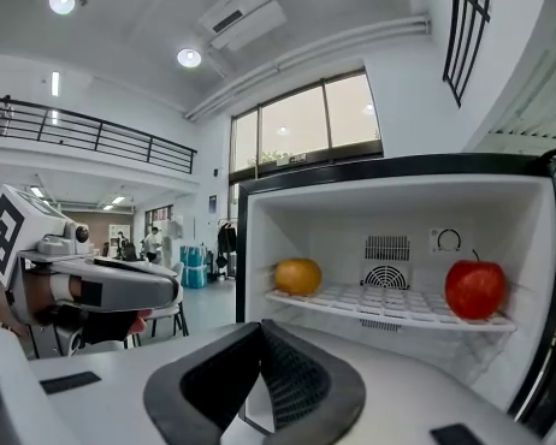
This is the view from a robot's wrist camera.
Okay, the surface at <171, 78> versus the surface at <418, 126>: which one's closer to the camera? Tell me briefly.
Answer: the surface at <418, 126>
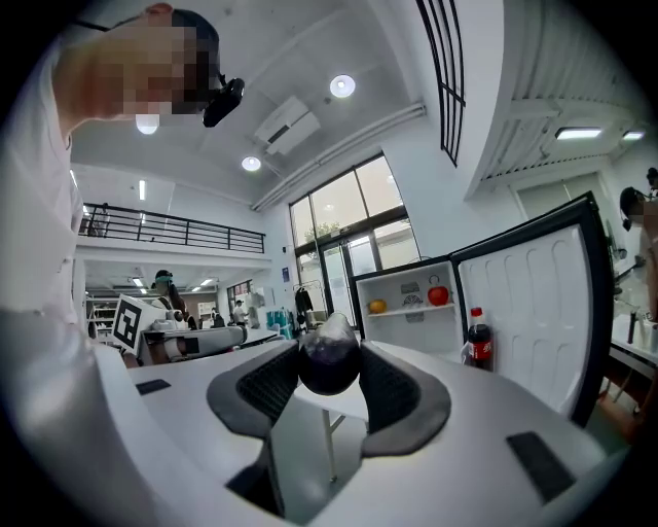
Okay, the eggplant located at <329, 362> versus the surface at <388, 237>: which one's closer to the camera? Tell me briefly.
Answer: the eggplant located at <329, 362>
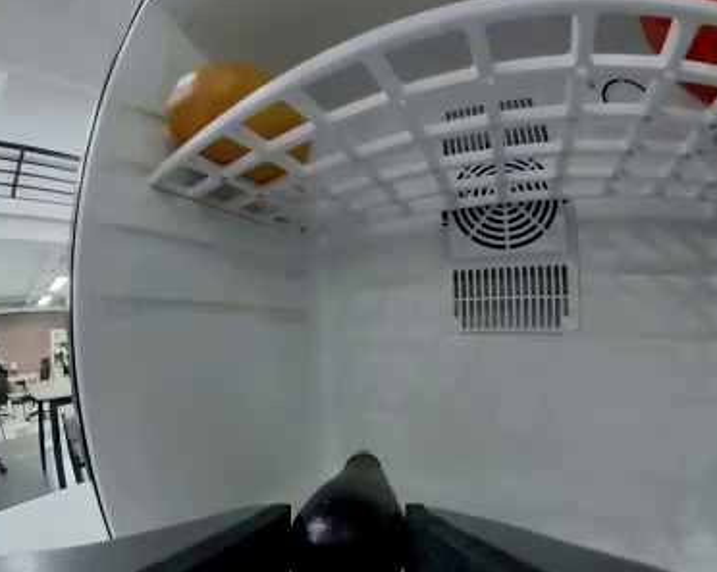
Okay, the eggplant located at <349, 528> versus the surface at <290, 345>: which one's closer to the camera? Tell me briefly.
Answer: the eggplant located at <349, 528>
